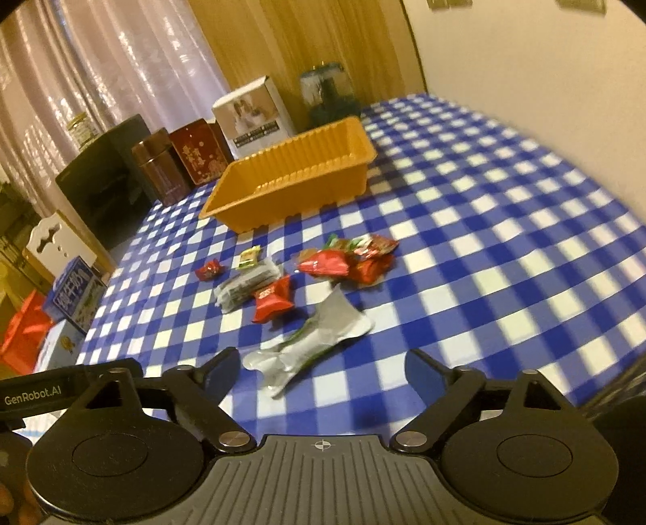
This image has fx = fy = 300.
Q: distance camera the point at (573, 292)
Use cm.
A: 20.5
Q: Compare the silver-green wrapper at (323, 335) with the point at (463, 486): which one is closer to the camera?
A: point at (463, 486)
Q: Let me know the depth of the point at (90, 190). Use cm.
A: 80.3
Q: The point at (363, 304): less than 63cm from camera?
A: Yes
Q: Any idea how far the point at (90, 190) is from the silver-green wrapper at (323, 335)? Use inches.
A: 41.5
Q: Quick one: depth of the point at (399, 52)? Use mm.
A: 628
